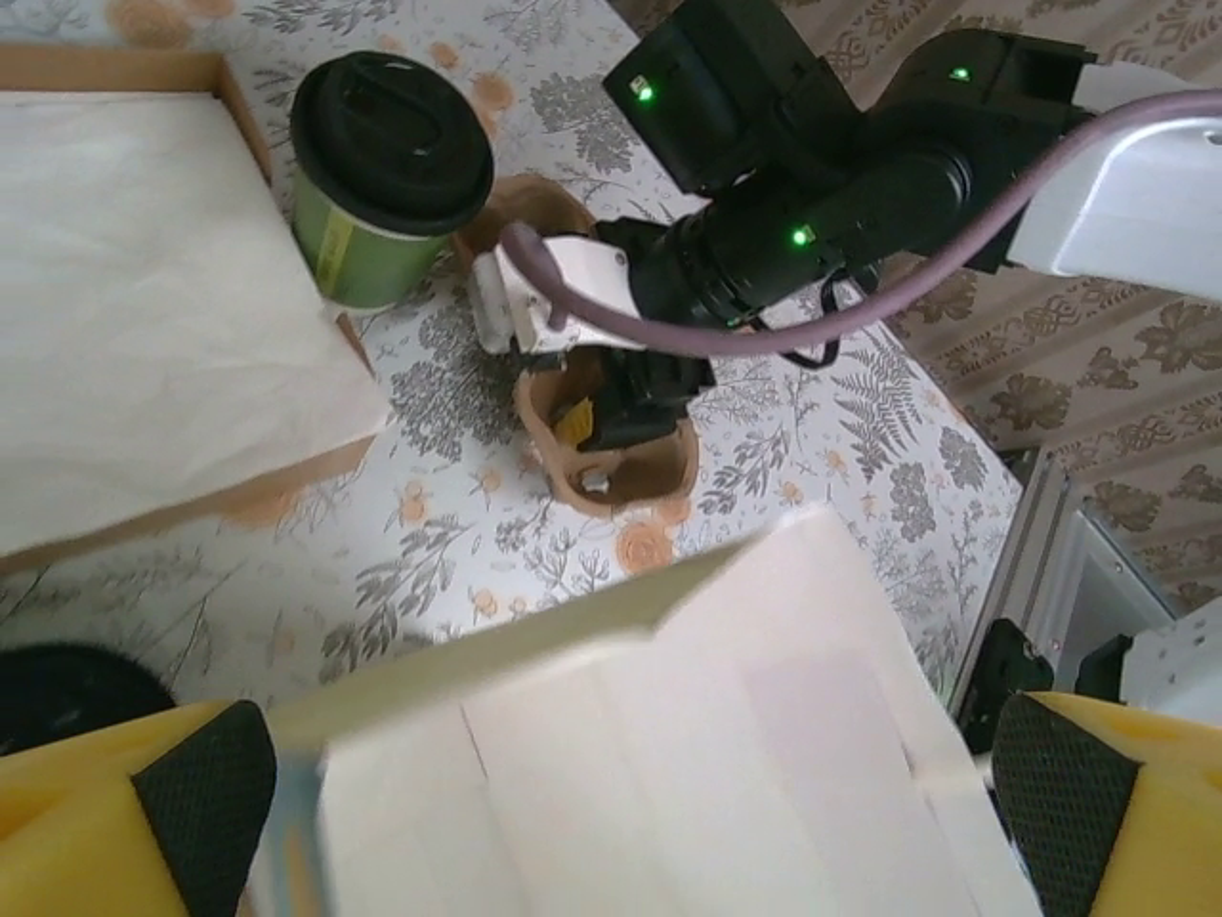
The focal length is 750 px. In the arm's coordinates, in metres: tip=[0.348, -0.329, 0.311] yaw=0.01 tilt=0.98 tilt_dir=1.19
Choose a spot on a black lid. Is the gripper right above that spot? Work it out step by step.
Black lid: at (388, 138)
Spot straight below the gripper: (525, 748)
Offset right in the picture ≈ -0.023 m
Offset up in the picture ≈ 0.246 m
Picture right, in the arm's axes = (cos(yaw), sin(yaw)) = (cos(0.01), sin(0.01)) = (1.000, 0.010)
Picture up, in the arm's axes = (-sin(yaw), cos(yaw)) = (-0.010, 1.000)
Move = offset right × picture right + offset up × picture up = -0.023 × (1.000, 0.010) + 0.246 × (-0.010, 1.000) = (-0.025, 0.246) m
Target = tip + move = (0.348, -0.329) + (-0.025, 0.246) = (0.323, -0.083) m
Length of the move = √((-0.025)² + 0.246²) = 0.247 m
Lined up (within 0.02 m)? 0.247 ≥ 0.02, so no
